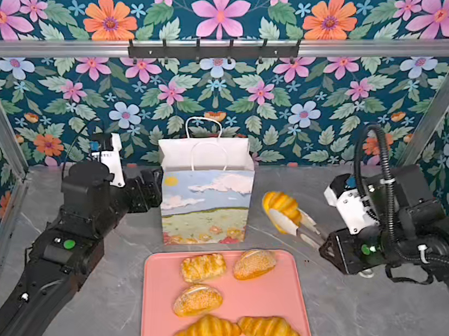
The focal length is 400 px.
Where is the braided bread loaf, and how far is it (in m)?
(195, 269), 0.963 m
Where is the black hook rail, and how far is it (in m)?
(198, 50), 0.922 m
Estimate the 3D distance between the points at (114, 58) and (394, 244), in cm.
76.6
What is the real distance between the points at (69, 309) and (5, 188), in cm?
48.3
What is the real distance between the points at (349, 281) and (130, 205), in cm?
61.8
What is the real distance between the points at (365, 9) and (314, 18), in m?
0.110
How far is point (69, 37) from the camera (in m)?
0.942
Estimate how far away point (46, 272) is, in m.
0.516
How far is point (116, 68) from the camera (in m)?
1.010
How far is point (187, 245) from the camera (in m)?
1.056
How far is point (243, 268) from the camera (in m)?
0.963
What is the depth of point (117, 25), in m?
0.921
